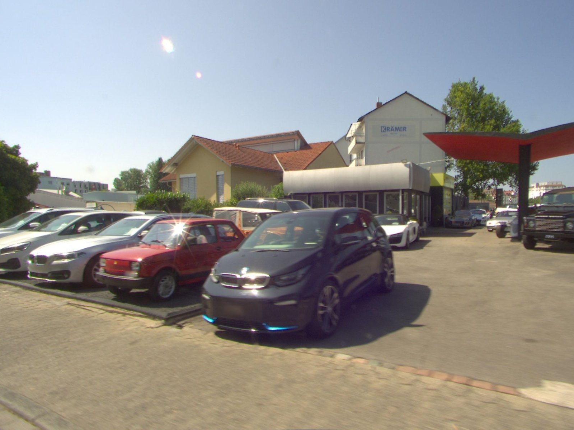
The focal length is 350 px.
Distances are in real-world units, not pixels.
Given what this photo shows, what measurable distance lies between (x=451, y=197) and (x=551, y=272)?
2409 centimetres

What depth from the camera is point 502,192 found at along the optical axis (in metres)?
39.1

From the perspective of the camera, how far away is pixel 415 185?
56.8 feet

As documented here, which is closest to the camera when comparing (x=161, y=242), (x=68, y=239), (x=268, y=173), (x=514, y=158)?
(x=161, y=242)

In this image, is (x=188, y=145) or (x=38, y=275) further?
(x=188, y=145)

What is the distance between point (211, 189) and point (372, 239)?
22021 millimetres

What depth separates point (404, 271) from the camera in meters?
8.55

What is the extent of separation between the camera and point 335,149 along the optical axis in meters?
33.4

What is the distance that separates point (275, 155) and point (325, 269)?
3106 centimetres

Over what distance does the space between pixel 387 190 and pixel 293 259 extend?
14.8 metres

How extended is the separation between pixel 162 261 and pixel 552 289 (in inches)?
275

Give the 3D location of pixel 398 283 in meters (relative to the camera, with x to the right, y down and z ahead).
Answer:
(2.33, 1.38, 7.18)

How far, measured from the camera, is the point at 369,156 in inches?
1721

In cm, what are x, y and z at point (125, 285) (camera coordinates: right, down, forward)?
(-259, 110, 582)

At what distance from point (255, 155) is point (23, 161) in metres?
16.2

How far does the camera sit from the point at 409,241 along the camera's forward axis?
13.1 metres

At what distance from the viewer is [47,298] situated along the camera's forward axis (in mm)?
6578

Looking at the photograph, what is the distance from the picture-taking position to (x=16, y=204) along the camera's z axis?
1747cm

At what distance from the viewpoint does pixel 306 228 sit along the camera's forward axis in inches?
249

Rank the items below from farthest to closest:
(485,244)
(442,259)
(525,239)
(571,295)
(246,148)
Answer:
(246,148)
(485,244)
(525,239)
(442,259)
(571,295)

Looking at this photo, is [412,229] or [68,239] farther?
[412,229]

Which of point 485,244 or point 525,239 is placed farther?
point 485,244

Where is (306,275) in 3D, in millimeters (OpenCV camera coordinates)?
(237, 700, 4240)
